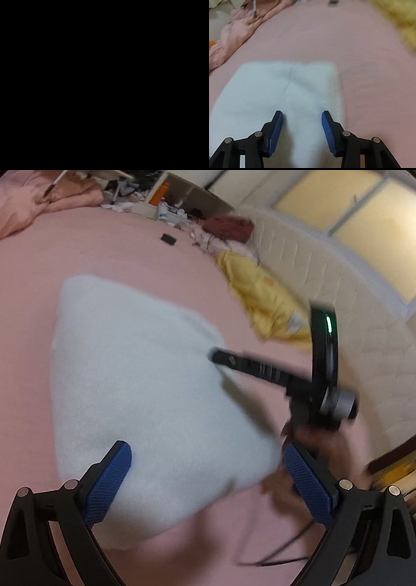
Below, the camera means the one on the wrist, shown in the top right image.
Guess how far the spot at (225,56) is from the lens.
a. 45 centimetres b. 80 centimetres c. 253 centimetres d. 142 centimetres
a
Tell me the distance from the viewpoint to the bunched pink blanket at (239,29).
a. 34 centimetres b. 50 centimetres
b
depth from camera for the garment at (276,92)
a. 36 centimetres b. 79 centimetres c. 16 centimetres
c
The garment at (276,92) and the spot at (305,14): distance?
a. 54 centimetres b. 111 centimetres
a
